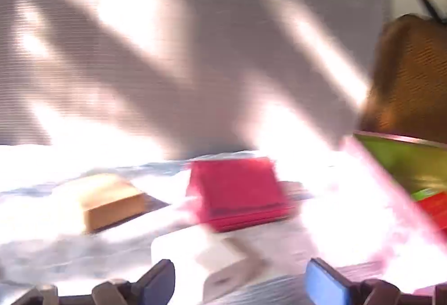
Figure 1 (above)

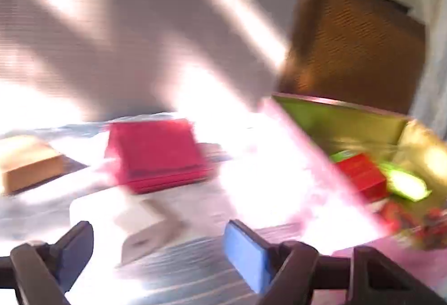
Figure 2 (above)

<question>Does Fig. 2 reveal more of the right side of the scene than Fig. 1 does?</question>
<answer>yes</answer>
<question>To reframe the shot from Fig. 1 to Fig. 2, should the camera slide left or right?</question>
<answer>right</answer>
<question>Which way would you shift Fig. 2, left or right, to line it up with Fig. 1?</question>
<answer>right</answer>
